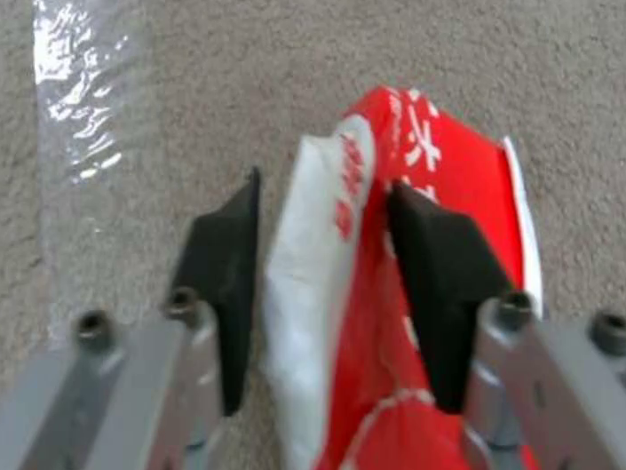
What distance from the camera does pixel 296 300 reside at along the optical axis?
0.121m

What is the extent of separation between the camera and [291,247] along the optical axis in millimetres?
124

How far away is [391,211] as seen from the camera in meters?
0.131

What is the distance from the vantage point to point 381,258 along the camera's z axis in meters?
0.134

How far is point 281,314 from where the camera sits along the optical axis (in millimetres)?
120

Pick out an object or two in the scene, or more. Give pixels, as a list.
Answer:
- wrapper (435, 155)

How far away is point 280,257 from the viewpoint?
0.123 meters
